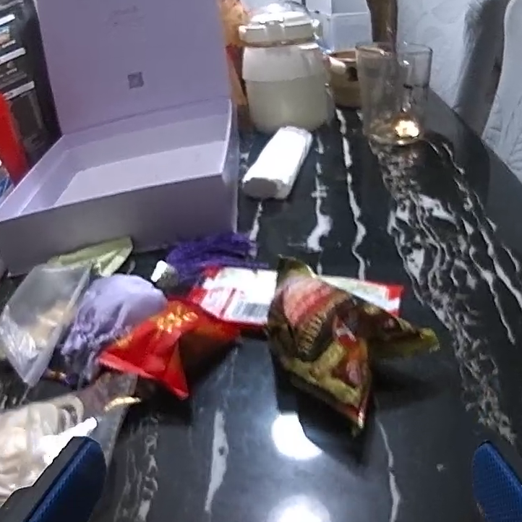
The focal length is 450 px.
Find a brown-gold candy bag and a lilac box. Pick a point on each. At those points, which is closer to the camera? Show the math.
Brown-gold candy bag: at (324, 335), depth ≈ 20.6 cm
Lilac box: at (144, 159), depth ≈ 50.9 cm
Comparison: 20.6 < 50.9
Closer: brown-gold candy bag
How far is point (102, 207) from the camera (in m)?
0.330
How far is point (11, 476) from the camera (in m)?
0.194
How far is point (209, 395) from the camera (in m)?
0.246
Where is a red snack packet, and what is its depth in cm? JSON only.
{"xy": [180, 338], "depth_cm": 23.8}
